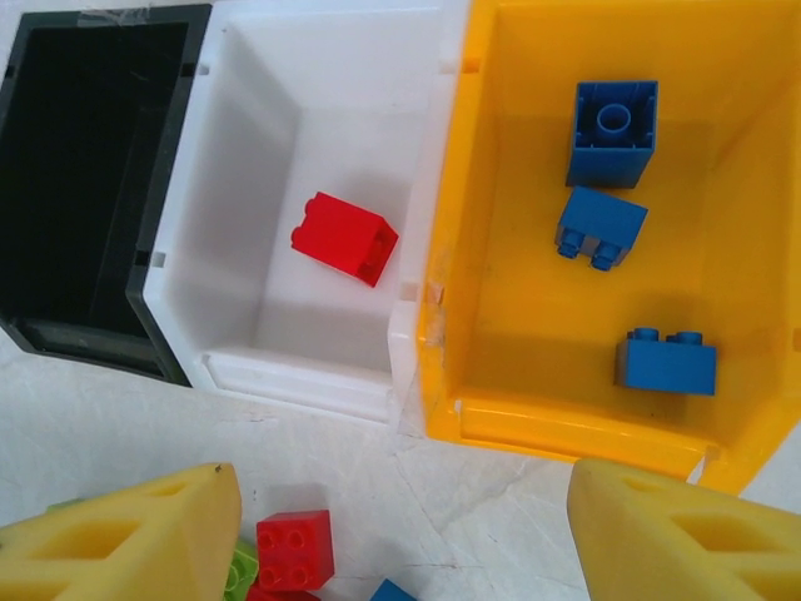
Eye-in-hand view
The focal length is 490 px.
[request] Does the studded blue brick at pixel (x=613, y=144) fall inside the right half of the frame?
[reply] yes
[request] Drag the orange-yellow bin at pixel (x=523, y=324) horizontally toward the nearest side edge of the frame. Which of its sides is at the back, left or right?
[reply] left
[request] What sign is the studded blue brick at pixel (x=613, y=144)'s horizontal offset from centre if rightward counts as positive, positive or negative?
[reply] positive
